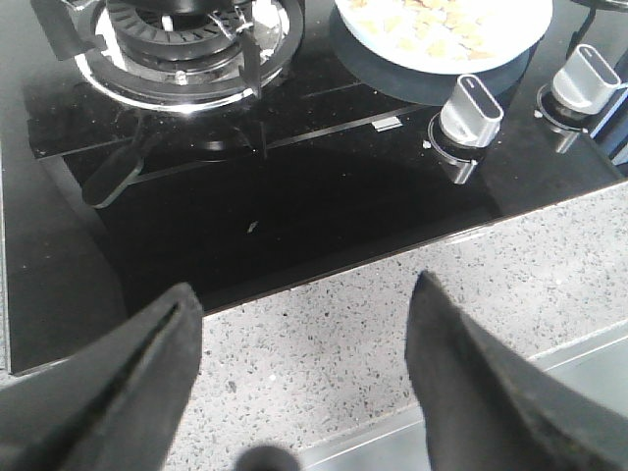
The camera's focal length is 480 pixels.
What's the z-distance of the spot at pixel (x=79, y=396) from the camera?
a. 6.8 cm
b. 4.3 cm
a
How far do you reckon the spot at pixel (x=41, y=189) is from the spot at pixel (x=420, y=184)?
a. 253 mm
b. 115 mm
a
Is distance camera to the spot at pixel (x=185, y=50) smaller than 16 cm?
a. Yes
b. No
b
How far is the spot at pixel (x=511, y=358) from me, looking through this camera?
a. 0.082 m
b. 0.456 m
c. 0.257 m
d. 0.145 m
a
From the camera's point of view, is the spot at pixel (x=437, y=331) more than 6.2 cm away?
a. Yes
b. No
a
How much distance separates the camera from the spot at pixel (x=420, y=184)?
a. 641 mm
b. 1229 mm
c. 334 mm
c
